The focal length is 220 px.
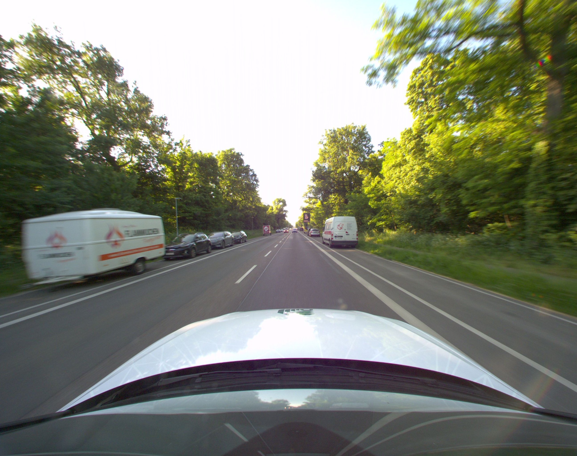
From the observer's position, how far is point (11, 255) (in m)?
9.99

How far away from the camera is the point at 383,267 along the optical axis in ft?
27.7

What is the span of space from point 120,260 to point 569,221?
17132mm

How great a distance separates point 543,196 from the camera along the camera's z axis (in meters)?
8.86

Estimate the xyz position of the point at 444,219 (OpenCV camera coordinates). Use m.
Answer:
(9.74, -0.47, 13.81)

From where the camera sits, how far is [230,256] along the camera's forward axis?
507 inches

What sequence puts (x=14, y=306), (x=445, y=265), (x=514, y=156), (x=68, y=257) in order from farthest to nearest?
1. (x=514, y=156)
2. (x=445, y=265)
3. (x=68, y=257)
4. (x=14, y=306)

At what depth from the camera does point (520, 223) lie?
1046 cm

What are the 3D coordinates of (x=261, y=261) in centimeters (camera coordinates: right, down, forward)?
(-141, 161, 995)

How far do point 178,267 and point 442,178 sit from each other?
17.2m

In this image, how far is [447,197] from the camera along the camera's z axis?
14.2 metres

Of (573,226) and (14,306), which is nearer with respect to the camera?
(14,306)

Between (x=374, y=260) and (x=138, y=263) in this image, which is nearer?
(x=138, y=263)

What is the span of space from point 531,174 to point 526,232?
2474mm

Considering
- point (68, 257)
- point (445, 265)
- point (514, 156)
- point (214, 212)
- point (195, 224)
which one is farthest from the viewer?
point (214, 212)

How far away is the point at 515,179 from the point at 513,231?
257 centimetres

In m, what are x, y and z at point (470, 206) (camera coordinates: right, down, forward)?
(11.36, -1.26, 13.82)

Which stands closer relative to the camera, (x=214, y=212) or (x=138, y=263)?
(x=138, y=263)

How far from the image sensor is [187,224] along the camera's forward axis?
111 feet

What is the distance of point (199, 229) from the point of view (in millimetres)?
36564

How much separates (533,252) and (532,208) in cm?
193

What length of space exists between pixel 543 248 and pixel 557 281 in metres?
6.14

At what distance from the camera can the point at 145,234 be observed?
8.69 metres
